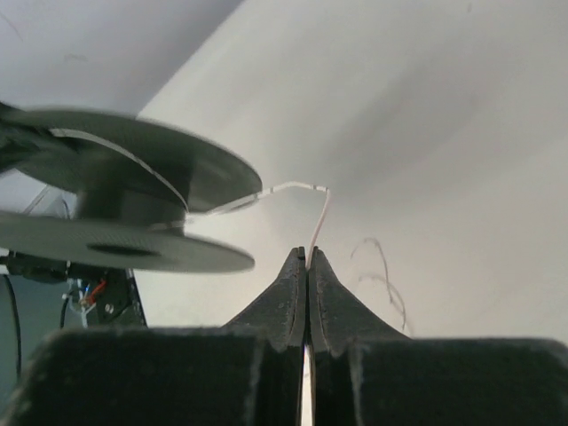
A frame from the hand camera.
By what amount is the surface at 56,21 deeper than the surface at 346,230 (inches)? 8
Is the surface at 487,52 nearer the camera than the surface at 257,279, or is it the reverse? surface at 487,52
Need the farther of the surface at 395,242 and the surface at 183,35 from the camera. surface at 183,35
what's the real distance the surface at 346,230 to the surface at 516,68
(Unit: inches) 10
I need to know: is the surface at 516,68 over 6 in from the camera? yes
